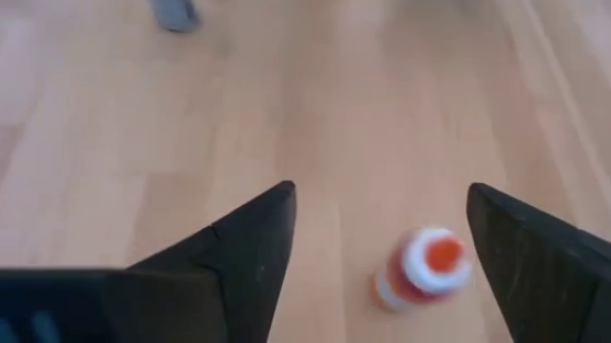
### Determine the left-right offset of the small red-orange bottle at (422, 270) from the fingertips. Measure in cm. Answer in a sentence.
The TCP must translate sideways to align with the small red-orange bottle at (422, 270), by 2.3 cm right.

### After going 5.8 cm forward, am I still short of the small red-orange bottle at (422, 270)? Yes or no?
No.

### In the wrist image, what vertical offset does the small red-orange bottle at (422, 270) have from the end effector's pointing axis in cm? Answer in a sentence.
For the arm to point straight at the small red-orange bottle at (422, 270), its up/down shift in the gripper's own frame is 5.5 cm down.

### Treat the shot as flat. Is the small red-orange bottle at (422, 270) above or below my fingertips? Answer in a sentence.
The small red-orange bottle at (422, 270) appears below the fingertips in the shot.

